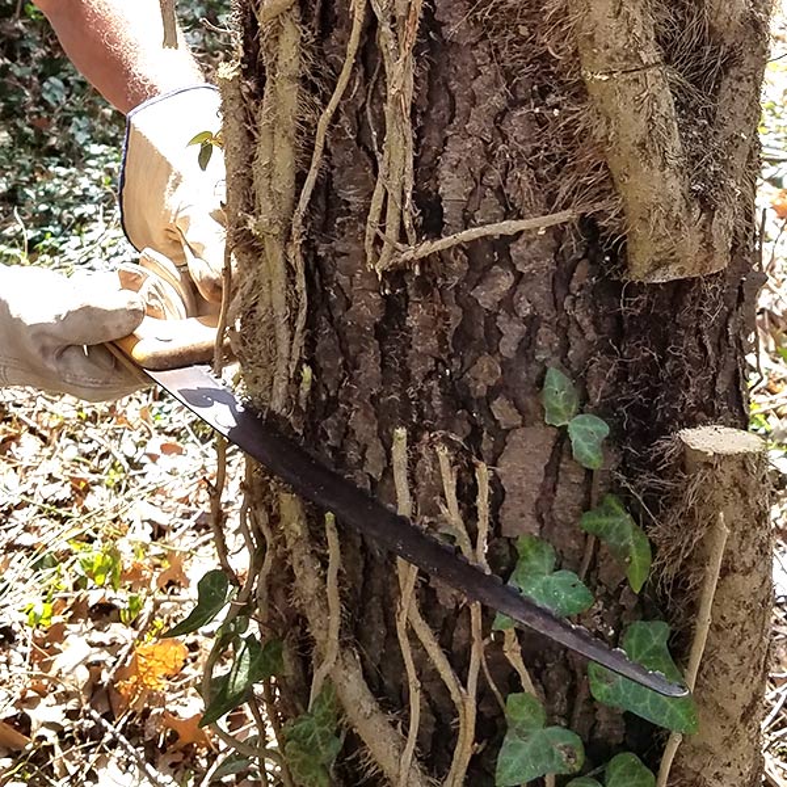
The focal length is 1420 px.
- Before I do anything, I need to know how wide the cut vine stub @ 733,605 is. No need to be exact.
- Probably around 6cm.
- narrower than 7cm, the wooden saw handle @ 171,343?
- yes
- When you look at this picture and think about how far things are from the camera, which would you say is nearer, the wooden saw handle @ 171,343 or the work glove @ 176,185?
- The wooden saw handle, I think.
- Estimate the green ivy leaf @ 638,695's real width, not how big it looks in the image. No need to be exact.
- roughly 6cm
- Let me know the depth of the twig @ 474,630. No need to be exact.
- Approximately 85cm.
